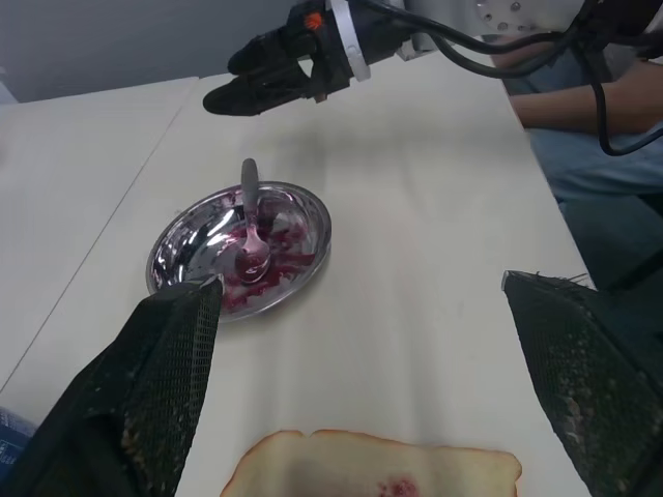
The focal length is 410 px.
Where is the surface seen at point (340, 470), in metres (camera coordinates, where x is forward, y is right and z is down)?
(0.195, 0.004, 0.105)

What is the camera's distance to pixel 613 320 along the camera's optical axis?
0.067m

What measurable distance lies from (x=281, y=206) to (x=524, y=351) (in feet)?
0.856

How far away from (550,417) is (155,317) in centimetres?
7.7

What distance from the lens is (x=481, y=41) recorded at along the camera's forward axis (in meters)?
0.252

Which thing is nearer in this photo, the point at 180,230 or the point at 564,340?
the point at 564,340

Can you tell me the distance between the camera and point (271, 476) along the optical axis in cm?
19.9

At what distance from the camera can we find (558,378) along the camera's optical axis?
77mm

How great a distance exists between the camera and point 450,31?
9.84 inches

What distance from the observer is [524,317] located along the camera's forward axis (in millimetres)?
91

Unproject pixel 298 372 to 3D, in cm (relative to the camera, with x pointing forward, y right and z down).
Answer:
(24.5, -2.0, 7.3)

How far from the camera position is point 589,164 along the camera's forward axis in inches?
31.73

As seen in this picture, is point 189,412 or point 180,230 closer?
point 189,412

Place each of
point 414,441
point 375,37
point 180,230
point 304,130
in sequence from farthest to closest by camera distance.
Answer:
1. point 304,130
2. point 180,230
3. point 375,37
4. point 414,441

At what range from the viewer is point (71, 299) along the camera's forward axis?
0.329 metres

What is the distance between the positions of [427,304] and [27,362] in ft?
0.941

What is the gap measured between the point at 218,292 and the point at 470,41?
237 millimetres

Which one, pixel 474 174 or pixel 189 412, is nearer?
pixel 189 412

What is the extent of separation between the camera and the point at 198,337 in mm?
83

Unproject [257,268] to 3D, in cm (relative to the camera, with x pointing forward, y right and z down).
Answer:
(30.4, -5.5, 1.3)

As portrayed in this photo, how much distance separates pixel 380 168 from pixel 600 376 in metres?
0.316

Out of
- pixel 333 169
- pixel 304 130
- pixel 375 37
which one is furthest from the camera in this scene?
pixel 304 130

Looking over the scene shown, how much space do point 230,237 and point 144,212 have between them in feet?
0.392
